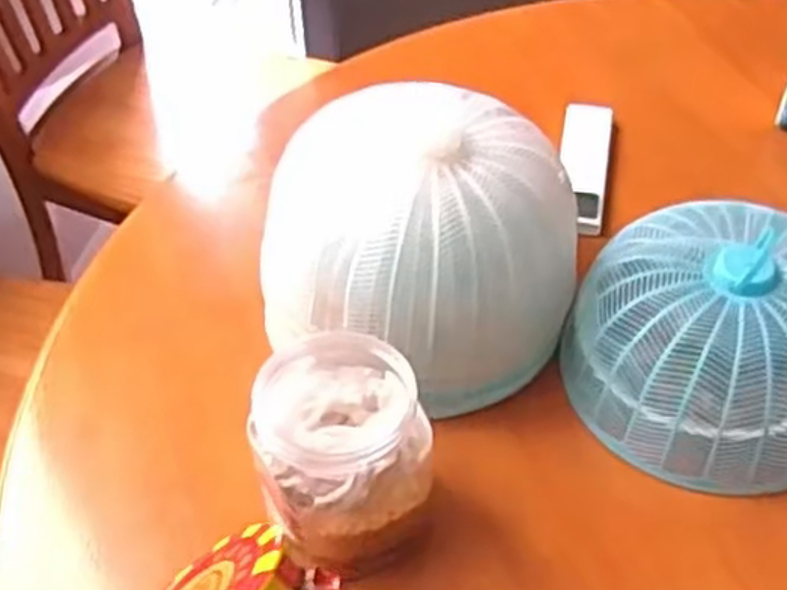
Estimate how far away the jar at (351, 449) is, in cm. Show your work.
Edges: (341, 331), (339, 569)
Actual size across the line of sight: about 15.6 cm
Size in the image = sqrt((341 - 339)^2 + (569 - 331)^2) = 238 px
Focal length: about 980 px
Depth = focal length * actual size / size in the image = 980 * 15.6 / 238 = 64.2 cm
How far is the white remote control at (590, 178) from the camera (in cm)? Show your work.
Edges: (596, 104), (582, 235)
Actual size across the line of sight: about 12.4 cm
Size in the image = sqrt((596 - 582)^2 + (235 - 104)^2) = 132 px
Depth = focal length * actual size / size in the image = 980 * 12.4 / 132 = 92.1 cm
